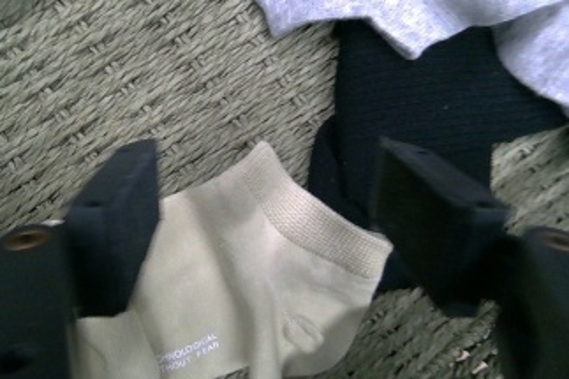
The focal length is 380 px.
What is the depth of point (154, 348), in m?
0.146
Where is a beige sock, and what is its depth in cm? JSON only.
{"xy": [263, 268], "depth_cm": 14.6}
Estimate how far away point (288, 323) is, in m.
0.153
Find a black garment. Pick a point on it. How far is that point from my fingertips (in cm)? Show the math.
Where the fingertips would meet: pixel (277, 174), depth ≈ 11.2 cm
Black garment: pixel (444, 101), depth ≈ 14.9 cm
Forward = object depth − fingertip depth = 14.9 − 11.2 = 3.7 cm
Right of the fingertips ≈ 6.9 cm
Down from the fingertips ≈ -2.8 cm
Total distance = √(forward² + right² + down²) = √(3.7² + 6.9² + (-2.8)²) = 8.3 cm
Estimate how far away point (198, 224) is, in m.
0.150
